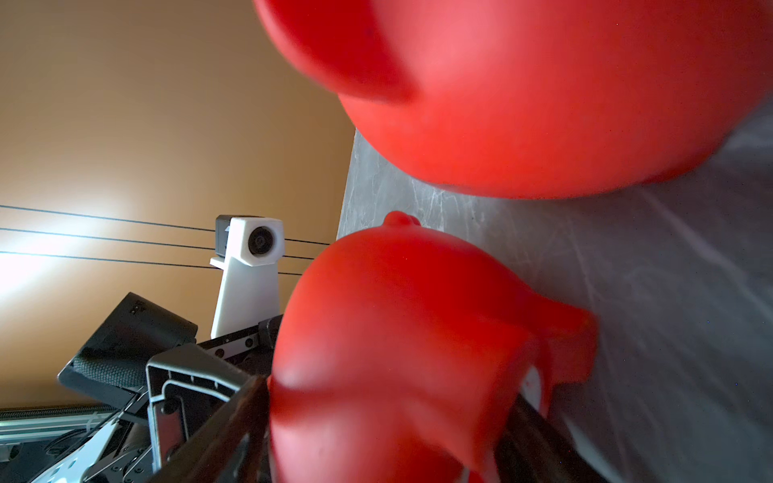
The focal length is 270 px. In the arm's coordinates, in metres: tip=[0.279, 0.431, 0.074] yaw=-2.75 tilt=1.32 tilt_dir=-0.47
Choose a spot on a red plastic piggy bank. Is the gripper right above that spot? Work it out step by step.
Red plastic piggy bank: pixel (417, 334)
Where the gripper would land: (522, 383)
Error right in the image ≈ 0.037 m, ignoring height (the point only appears left of the landing spot because of the viewpoint)
Error up in the image ≈ 0.016 m
Image right, in the arm's axes = (cos(yaw), sin(yaw)) = (cos(-2.75), sin(-2.75)) = (-0.924, -0.382)
Image up, in the arm's axes = (-sin(yaw), cos(yaw)) = (0.382, -0.924)
Move = error right * image right + error up * image up = 0.037 * (-0.924, -0.382) + 0.016 * (0.382, -0.924) = (-0.028, -0.029) m
Goal = tip + move = (0.279, 0.431) + (-0.028, -0.029) = (0.251, 0.402) m
Length of the move = sqrt((-0.028)^2 + (-0.029)^2) = 0.040 m
Lined up (within 0.02 m)? 0.040 >= 0.02, so no
